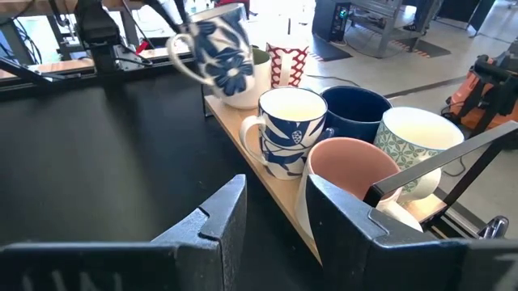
The gap from the gripper tips to the red-printed mug near (287, 65) is around 0.387 meters.
